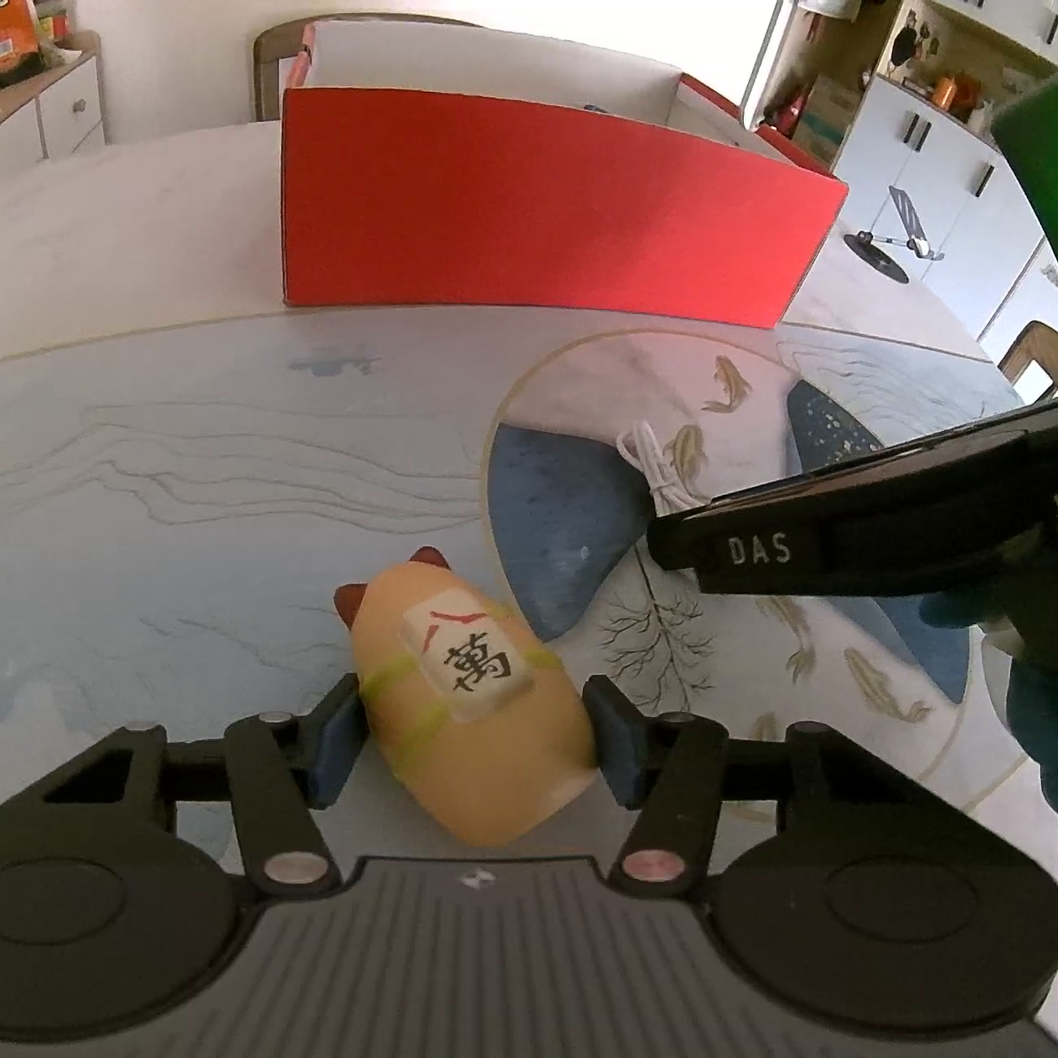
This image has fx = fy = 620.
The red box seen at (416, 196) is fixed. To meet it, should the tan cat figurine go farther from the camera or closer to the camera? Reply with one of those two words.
farther
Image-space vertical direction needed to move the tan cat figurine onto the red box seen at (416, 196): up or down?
up
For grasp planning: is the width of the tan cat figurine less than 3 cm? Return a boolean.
false
